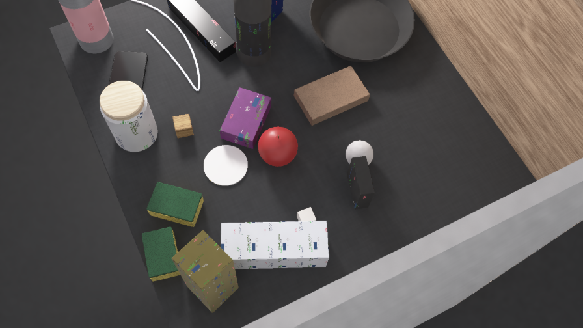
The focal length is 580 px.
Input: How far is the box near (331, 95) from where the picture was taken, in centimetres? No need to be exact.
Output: 124 cm
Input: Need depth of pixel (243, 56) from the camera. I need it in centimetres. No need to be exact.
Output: 128 cm
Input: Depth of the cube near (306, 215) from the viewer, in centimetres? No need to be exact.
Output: 112 cm
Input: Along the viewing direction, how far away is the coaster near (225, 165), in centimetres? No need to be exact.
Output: 119 cm
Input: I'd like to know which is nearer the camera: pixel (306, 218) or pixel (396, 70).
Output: pixel (306, 218)
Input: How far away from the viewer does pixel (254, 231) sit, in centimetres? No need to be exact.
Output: 107 cm
